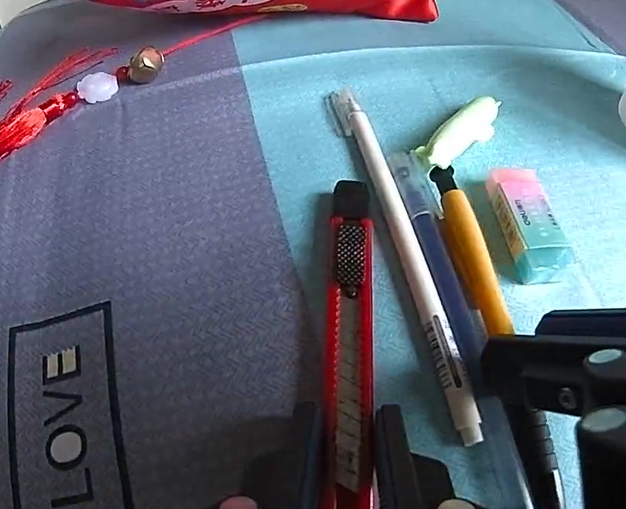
Q: What's the camera depth reading for pixel (156, 474)? Give it in mm.
A: about 113 millimeters
Q: Which is nearest the camera out of pixel (213, 98) and pixel (525, 424)?
A: pixel (525, 424)
Q: I'd like the distance from the camera to pixel (335, 460). Give it in mm.
A: about 110 millimeters
Q: From the viewpoint of this shot, is pixel (391, 257) under 300 millimeters away? Reply YES or NO.
A: YES
Q: Tell me which of pixel (419, 117) and pixel (577, 234) is more distant from the lens.
A: pixel (419, 117)
